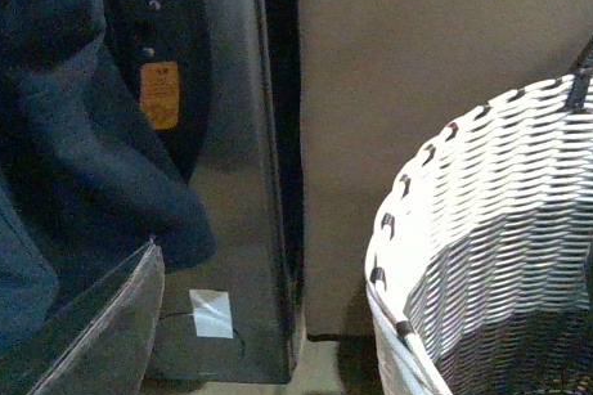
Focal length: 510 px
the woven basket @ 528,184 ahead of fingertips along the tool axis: 26 centimeters.
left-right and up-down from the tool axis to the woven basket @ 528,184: 15 centimeters right; 16 centimeters down.
